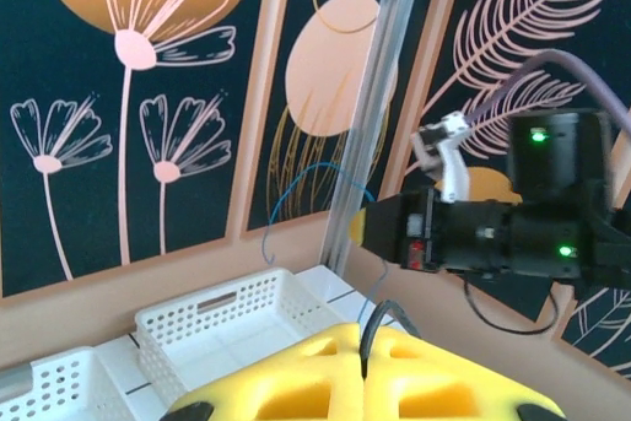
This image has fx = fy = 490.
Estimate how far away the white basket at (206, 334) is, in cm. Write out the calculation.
Real size ≈ 26.1 cm
Opposite edges: (141, 365), (304, 286)
Size in pixels = √((304 − 141)² + (365 − 286)²) = 181 px
Depth = focal length × real size ÷ size in pixels = 490 × 26.1 ÷ 181 = 70.7 cm
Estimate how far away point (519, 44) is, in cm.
72.8
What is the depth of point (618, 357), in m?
0.697
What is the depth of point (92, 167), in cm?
57.5
